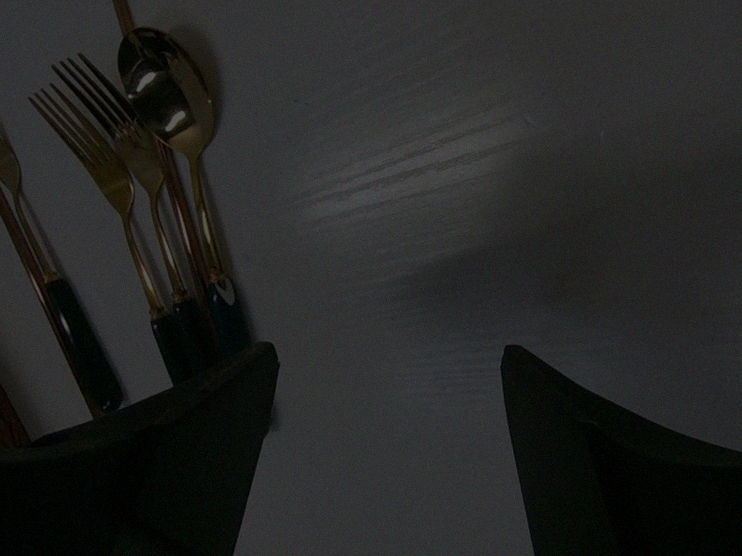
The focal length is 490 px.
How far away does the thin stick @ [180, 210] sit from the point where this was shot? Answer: 21.4 cm
